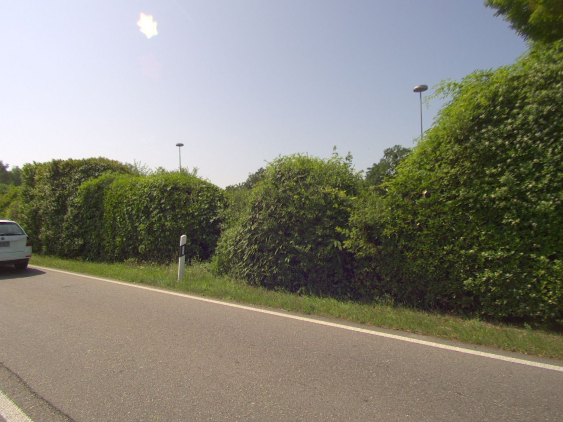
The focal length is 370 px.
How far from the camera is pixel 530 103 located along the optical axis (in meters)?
4.77

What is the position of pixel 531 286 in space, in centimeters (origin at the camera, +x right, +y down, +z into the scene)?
(296, 88, 473)

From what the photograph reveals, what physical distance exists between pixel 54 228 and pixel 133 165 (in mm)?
3447

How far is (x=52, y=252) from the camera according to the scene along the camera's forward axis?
12335mm

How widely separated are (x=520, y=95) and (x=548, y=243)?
1.77 m

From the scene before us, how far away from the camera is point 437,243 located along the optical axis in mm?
5386

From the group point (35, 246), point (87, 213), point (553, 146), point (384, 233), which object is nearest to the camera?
point (553, 146)

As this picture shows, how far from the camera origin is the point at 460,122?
216 inches

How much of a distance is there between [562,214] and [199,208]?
729cm

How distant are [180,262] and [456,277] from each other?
6111 mm

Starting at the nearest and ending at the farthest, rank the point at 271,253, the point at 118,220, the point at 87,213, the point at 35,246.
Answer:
1. the point at 271,253
2. the point at 35,246
3. the point at 118,220
4. the point at 87,213

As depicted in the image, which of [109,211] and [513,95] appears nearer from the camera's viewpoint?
[513,95]

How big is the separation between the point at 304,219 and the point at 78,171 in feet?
29.5

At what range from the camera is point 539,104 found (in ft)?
15.1

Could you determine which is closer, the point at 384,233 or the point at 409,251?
the point at 409,251

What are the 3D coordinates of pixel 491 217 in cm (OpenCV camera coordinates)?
(267, 8, 504)

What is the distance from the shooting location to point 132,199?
10305mm

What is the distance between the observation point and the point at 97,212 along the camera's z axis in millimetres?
11140

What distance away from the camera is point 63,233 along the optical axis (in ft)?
38.7

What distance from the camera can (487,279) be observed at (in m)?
5.01

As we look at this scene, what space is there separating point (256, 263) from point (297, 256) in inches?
41.7

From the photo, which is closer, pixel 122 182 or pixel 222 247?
pixel 222 247

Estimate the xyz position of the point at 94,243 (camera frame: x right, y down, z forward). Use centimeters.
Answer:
(-585, 99, 1112)
